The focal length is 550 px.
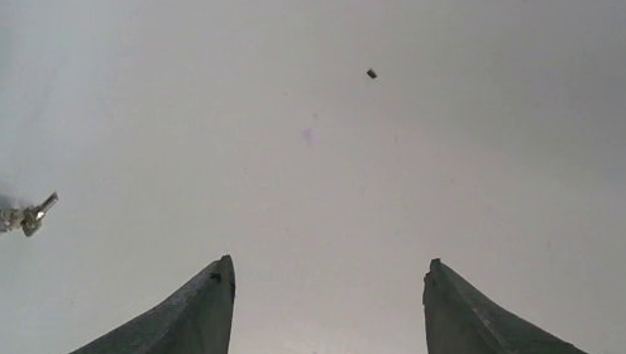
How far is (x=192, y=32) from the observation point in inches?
13.66

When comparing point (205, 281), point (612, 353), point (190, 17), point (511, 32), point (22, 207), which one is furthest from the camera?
point (22, 207)

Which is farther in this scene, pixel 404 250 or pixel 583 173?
pixel 404 250

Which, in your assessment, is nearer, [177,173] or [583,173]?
[583,173]

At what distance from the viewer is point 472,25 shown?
0.268 m

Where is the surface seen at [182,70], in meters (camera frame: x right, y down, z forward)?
(-0.081, -0.066, 0.349)

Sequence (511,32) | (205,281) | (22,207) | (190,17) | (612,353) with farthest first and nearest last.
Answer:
(22,207)
(190,17)
(511,32)
(612,353)
(205,281)

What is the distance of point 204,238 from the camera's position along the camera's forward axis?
0.333 metres

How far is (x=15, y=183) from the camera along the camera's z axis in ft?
1.359

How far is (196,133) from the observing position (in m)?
0.340

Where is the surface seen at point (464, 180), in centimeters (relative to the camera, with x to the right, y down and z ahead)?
(7.4, 0.2, 26.5)

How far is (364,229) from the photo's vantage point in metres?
0.286

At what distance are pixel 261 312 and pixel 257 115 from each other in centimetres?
11.4

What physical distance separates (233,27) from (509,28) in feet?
0.524

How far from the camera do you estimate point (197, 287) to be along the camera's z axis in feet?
0.391

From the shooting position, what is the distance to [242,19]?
13.00 inches

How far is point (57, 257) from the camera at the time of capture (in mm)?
390

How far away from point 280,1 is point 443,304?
0.242 meters

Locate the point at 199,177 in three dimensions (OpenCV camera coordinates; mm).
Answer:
(-69, 1, 338)

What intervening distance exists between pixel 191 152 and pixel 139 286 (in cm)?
9.5

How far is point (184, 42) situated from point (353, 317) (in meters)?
0.199

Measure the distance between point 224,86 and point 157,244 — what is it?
0.109 meters

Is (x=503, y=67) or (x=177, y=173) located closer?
(x=503, y=67)
